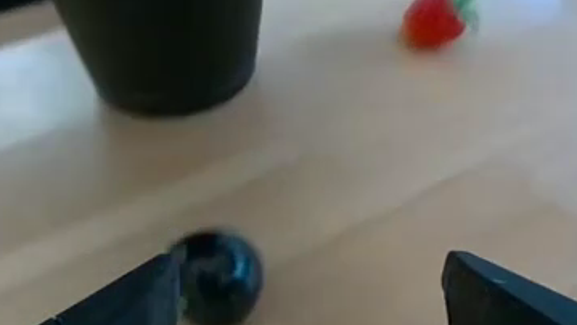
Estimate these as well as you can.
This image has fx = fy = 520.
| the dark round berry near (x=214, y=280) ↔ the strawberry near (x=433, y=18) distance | 15.6 centimetres |
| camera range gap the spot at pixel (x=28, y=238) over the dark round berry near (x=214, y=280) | 2.0 centimetres |
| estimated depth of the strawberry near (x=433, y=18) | 22.6 centimetres |
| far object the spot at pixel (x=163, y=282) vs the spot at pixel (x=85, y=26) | the spot at pixel (x=85, y=26) |
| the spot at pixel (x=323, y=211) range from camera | 15.6 centimetres |
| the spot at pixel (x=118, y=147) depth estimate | 17.5 centimetres |
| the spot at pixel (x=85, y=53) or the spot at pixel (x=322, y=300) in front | the spot at pixel (x=322, y=300) |
